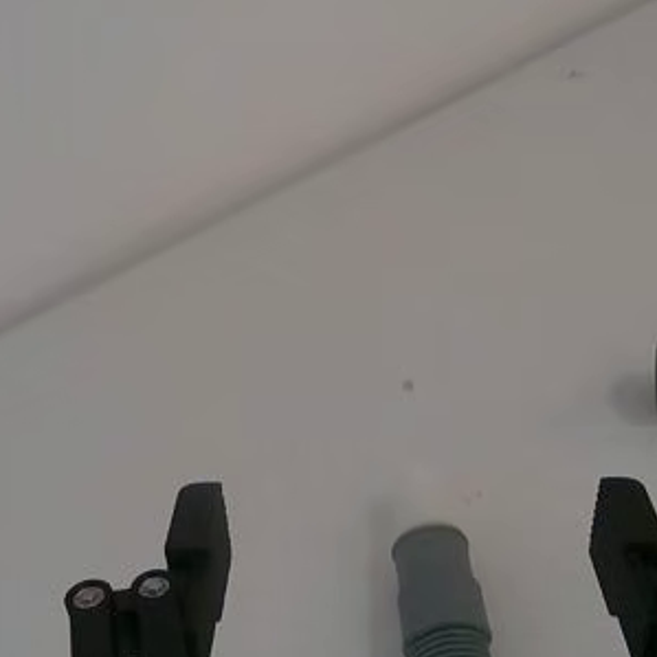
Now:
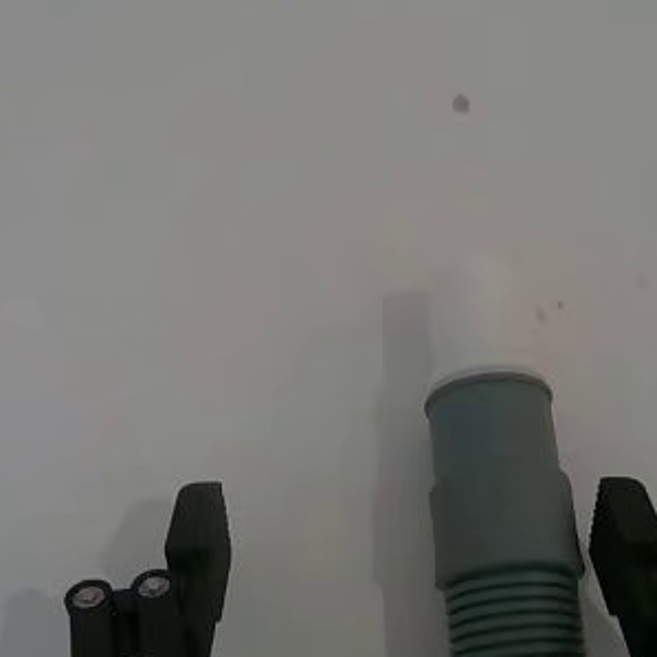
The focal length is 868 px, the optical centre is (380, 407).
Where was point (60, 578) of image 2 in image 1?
out of view
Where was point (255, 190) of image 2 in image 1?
[281, 454]
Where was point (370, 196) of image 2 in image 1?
[350, 449]
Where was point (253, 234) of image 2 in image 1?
[281, 478]
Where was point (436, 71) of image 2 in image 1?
[387, 373]
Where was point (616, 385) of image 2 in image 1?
[510, 537]
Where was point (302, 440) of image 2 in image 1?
[316, 590]
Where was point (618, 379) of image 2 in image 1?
[511, 533]
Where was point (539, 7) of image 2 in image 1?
[449, 327]
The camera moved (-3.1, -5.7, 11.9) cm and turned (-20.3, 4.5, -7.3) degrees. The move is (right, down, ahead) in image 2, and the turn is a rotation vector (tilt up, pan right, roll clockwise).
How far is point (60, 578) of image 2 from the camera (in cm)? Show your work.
Match in image 1: out of view, so can't triangulate
Depth ≈ 17.1 cm
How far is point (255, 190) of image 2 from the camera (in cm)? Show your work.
Match in image 1: (281, 454)
Lens distortion: small
With the camera's turn undone = (281, 454) rotated by (20.3, -4.5, 7.3) degrees = (219, 119)
Disparity in y = 119 − 190 = -71 px
Pixels from centre = 119 − 407 = -288 px
Depth = (focal length × move down − pixels from centre × move ahead) ÷ disparity = (868 × (-5.7) − (-288) × 11.9) ÷ (-71) = (-4947.6 − (-3427.2)) ÷ (-71) = -1520.4 ÷ (-71) = 21.4 cm
